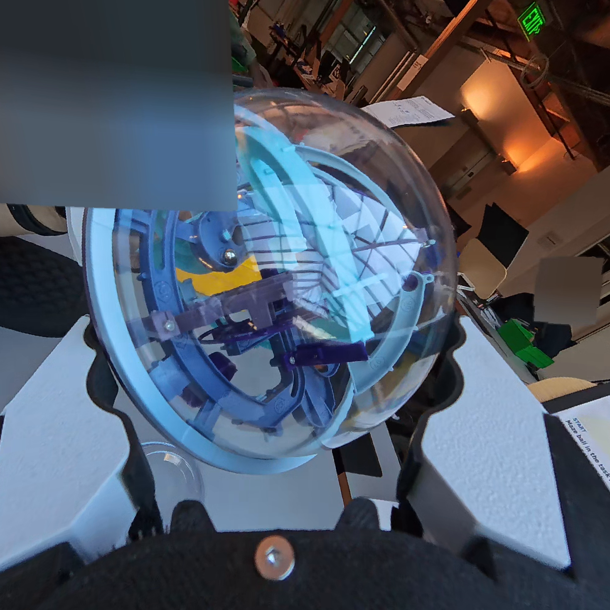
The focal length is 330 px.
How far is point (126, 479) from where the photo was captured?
62 millimetres

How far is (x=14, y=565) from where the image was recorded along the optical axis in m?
0.05

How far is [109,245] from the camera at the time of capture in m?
0.10

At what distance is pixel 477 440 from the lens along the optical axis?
74mm

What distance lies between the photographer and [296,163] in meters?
0.11

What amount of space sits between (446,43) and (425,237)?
19.619 feet

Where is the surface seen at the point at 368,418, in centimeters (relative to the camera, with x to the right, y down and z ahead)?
(2.3, 4.2, 12.3)

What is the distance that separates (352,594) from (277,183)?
0.10 m

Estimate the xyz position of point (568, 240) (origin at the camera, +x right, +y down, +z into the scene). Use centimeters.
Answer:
(328.7, -78.6, 456.9)

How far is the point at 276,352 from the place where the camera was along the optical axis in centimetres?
11.0

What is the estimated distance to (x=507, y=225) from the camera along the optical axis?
6.179 ft

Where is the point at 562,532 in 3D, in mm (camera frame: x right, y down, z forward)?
(43, 39, 58)

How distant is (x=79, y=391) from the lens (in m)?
0.08

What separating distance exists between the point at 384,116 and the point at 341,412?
4.141 feet

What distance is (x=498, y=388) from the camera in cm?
8.9
